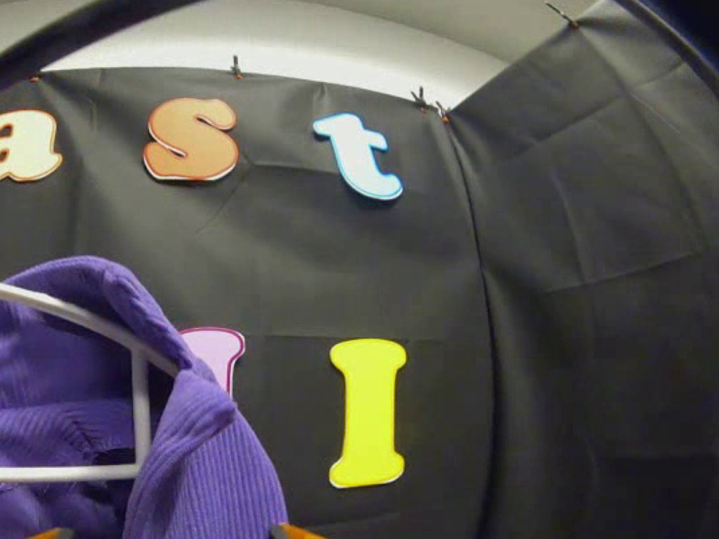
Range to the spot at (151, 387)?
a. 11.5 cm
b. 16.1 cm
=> b
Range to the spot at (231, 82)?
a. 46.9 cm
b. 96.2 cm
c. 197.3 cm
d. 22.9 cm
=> b
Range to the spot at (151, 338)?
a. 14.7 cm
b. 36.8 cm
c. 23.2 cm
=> a
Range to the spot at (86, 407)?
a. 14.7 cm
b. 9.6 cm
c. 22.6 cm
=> a
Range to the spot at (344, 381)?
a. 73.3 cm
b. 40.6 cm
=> a
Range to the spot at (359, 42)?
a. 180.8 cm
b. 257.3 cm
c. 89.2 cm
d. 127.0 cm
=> a
